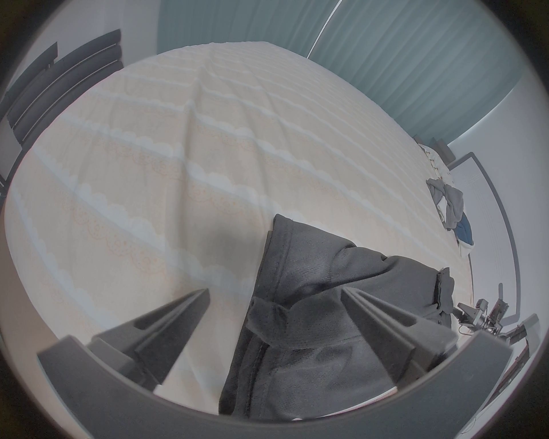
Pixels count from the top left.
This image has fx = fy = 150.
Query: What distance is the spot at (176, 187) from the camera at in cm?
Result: 11.0
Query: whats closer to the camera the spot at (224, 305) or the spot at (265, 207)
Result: spot at (224, 305)
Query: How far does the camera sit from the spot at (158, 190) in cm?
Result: 10.6
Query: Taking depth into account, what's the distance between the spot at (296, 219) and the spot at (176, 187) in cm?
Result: 11.4
